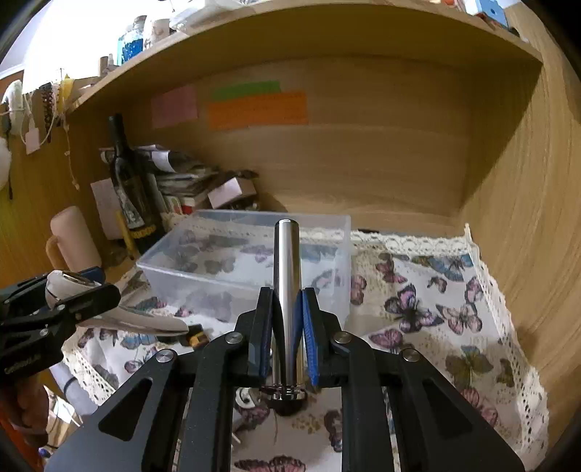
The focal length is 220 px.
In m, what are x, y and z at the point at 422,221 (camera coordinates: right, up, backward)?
(0.280, 0.040, -0.394)

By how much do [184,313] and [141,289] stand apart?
106 mm

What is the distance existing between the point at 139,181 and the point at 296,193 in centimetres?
30.8

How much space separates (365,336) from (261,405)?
5.24 inches

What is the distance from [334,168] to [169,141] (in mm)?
389

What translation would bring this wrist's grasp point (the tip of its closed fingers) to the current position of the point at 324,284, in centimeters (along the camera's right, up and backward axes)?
(5.3, -2.3, -17.3)

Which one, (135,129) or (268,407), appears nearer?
(268,407)

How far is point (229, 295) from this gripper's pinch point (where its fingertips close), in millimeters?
109

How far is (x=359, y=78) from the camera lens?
29.3 cm

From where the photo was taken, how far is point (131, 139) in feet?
1.535

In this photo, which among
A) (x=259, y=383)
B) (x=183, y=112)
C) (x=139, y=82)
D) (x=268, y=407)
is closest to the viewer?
(x=259, y=383)

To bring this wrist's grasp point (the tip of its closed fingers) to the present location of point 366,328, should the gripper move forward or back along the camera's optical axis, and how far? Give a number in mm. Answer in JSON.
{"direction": "forward", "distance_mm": 104}

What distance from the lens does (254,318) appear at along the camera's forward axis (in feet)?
0.298

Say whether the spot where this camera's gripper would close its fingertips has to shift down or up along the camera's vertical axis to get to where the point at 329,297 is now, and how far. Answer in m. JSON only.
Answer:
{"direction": "down", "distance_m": 0.036}

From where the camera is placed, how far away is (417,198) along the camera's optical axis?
1.235 ft

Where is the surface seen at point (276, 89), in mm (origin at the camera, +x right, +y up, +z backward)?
(-16, 277, -343)

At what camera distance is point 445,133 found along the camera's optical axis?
291 mm

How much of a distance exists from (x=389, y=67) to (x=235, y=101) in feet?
0.971

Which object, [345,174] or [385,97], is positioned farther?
[345,174]

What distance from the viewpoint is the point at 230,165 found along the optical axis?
451 millimetres

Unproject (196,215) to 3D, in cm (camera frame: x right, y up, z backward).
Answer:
(-15.1, 4.5, -36.0)

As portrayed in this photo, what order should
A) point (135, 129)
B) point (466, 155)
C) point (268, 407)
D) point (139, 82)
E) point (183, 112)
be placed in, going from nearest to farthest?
point (268, 407)
point (139, 82)
point (466, 155)
point (183, 112)
point (135, 129)

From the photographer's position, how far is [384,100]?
0.303 metres

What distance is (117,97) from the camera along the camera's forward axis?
0.966 feet

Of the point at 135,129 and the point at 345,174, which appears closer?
the point at 345,174

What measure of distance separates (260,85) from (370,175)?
26.9 centimetres

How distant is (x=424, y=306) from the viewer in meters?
0.242
